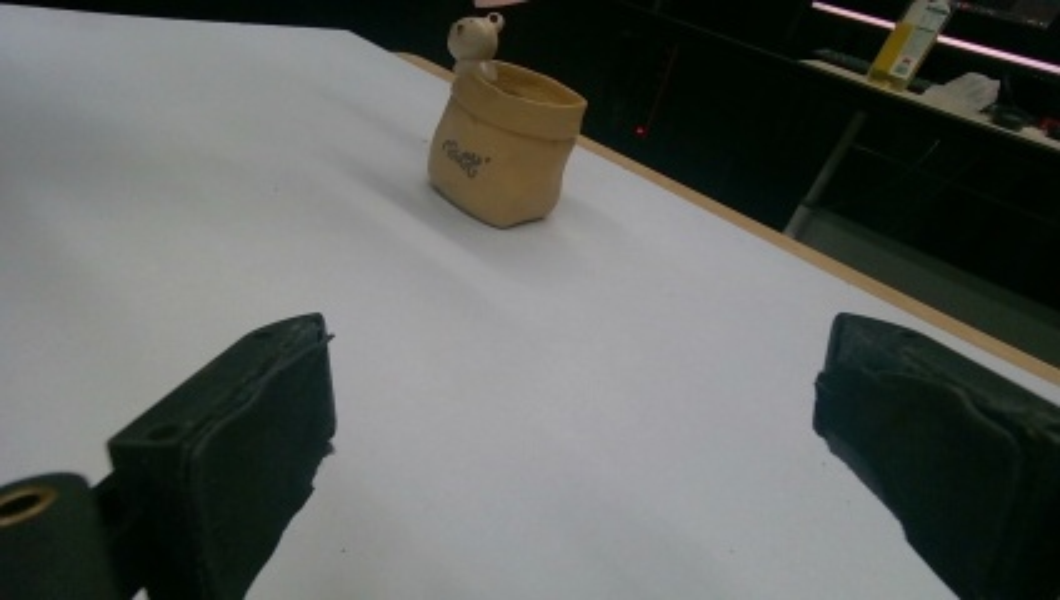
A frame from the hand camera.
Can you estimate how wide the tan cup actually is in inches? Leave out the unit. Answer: 3
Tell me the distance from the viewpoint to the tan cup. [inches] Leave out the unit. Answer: 11
